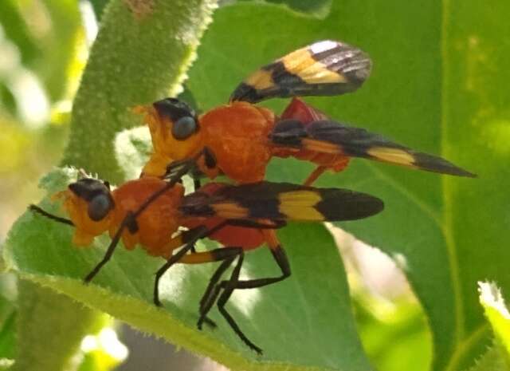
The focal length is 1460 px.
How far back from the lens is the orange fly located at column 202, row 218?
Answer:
~57 mm
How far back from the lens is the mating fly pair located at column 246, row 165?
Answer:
~59 mm
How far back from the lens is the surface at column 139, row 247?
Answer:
~56 mm
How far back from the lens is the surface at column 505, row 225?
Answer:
~66 mm
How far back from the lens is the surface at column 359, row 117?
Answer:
~67 mm
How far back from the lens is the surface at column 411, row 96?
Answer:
~67 mm
